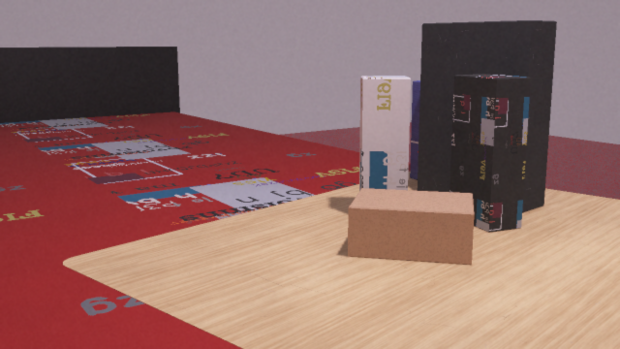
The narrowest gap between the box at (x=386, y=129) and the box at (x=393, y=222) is 0.037 m.
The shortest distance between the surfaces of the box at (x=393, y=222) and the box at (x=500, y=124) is 0.024 m.
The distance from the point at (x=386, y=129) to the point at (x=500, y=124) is 0.088 m.
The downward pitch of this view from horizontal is 11°.
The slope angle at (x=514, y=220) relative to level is 90°.
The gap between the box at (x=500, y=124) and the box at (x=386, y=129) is 0.036 m.
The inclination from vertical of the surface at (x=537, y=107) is 0°.
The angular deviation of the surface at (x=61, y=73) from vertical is 0°.
